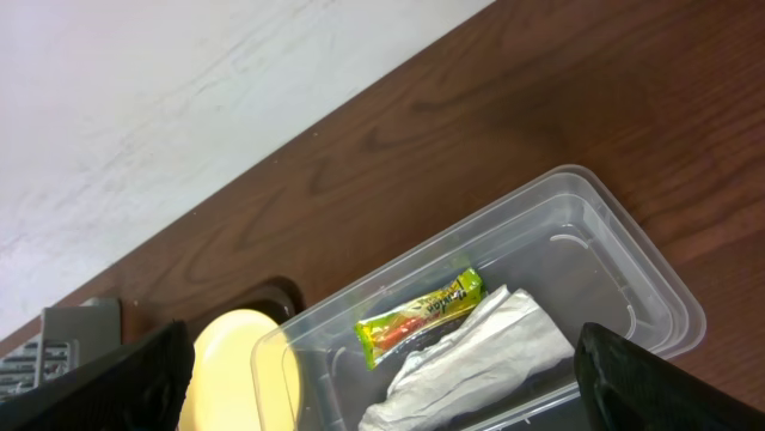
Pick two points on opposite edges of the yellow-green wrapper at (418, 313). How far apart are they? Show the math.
Physical size ≈ 12.6 cm
Opposite edges: (363, 346), (479, 278)
Size in the image = sqrt((479 - 363)^2 + (346 - 278)^2) = 134 px
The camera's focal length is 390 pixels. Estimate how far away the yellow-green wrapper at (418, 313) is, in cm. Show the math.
Depth = focal length * physical size / size in the image = 390 * 12.6 / 134 = 36.7 cm
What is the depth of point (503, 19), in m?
0.450
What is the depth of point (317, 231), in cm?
48.3
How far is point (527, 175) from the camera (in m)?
0.382
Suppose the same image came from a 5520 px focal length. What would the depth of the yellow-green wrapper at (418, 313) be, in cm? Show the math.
Depth = focal length * physical size / size in the image = 5520 * 12.6 / 134 = 519.0 cm
